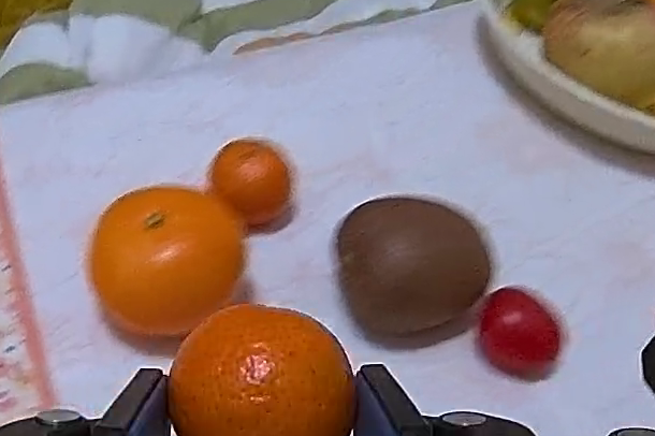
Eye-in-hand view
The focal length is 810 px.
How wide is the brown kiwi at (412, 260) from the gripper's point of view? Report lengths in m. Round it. 0.06 m
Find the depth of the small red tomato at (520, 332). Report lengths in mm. 282 mm
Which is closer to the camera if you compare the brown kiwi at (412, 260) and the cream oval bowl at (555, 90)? The brown kiwi
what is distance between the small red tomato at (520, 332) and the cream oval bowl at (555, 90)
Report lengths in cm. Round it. 15 cm
